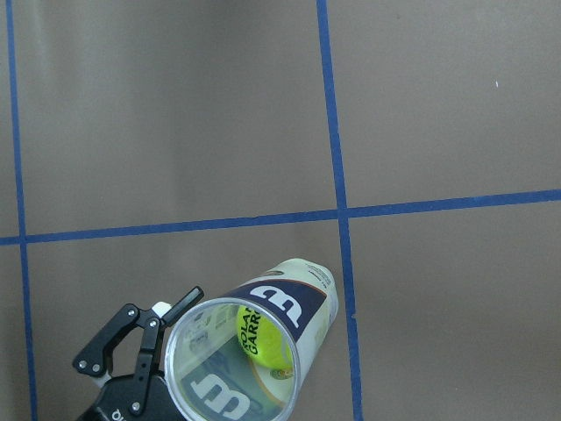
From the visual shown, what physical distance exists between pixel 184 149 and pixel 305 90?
148mm

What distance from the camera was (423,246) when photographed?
38.9 centimetres

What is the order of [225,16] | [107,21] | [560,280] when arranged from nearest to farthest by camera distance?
[560,280] → [225,16] → [107,21]

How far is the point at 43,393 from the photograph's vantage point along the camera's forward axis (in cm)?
49.8

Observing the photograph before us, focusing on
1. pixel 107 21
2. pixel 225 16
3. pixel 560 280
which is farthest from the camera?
pixel 107 21

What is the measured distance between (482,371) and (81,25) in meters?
0.580

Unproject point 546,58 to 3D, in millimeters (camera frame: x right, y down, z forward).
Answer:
(241, -136, 364)

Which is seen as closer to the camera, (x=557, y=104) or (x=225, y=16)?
(x=557, y=104)

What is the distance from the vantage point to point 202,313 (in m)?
0.267

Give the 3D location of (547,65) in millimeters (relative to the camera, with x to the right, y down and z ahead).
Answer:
(241, -130, 364)

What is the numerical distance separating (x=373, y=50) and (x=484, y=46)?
0.101 metres

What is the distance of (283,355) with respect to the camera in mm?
303

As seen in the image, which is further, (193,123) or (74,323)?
(74,323)

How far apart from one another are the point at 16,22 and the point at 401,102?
0.489 m

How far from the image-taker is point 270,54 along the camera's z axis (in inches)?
16.88

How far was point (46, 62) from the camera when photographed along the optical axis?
0.500m

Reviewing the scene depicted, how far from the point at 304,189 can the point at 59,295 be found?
0.330 m

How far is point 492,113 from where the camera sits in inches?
14.78

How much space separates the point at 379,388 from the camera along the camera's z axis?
1.308 feet

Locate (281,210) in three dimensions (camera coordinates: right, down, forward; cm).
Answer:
(0.1, 0.1, 42.5)

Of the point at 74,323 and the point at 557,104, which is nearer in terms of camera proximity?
the point at 557,104

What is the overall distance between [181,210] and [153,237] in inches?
1.85

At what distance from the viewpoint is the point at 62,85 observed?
19.45 inches
